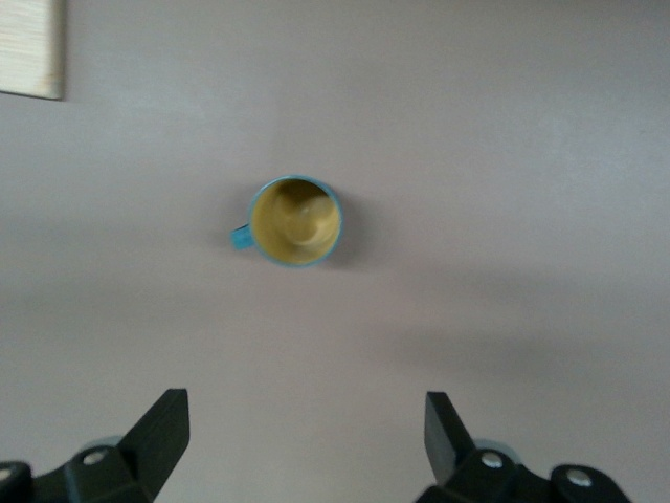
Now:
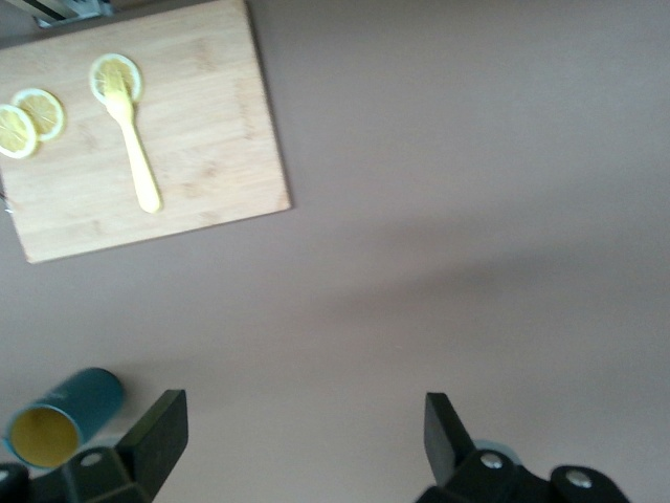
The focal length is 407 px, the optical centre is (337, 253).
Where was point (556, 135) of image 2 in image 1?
[362, 124]
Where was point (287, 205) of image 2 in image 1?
[47, 93]
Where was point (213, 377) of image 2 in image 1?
out of view
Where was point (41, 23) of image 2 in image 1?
out of view
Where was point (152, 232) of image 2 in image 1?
out of view
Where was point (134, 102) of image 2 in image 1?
out of view
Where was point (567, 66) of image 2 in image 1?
[395, 53]
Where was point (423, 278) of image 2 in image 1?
[180, 227]
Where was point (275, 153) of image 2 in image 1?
[47, 27]
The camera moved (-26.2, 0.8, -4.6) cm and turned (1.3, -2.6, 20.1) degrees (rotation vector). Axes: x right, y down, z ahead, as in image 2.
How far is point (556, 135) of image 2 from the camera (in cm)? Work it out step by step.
In image 1: (362, 124)
Lens distortion: small
With the camera's turn undone = (362, 124) rotated by (-1.3, 2.6, -20.1) degrees = (336, 130)
Shift in x = 336 - 556 = -220 px
Pixels from centre = 336 - 337 = -1 px
Depth = (focal length · move right - pixels from centre · move ahead) / shift = (407 · (-26.2) - (-1) · (-4.6)) / (-220) = (-10663.4 - 4.6) / (-220) = -10668 / (-220) = 48.5 cm
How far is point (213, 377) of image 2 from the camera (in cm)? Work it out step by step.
In image 1: out of view, so can't triangulate
Estimated depth ≈ 53.4 cm
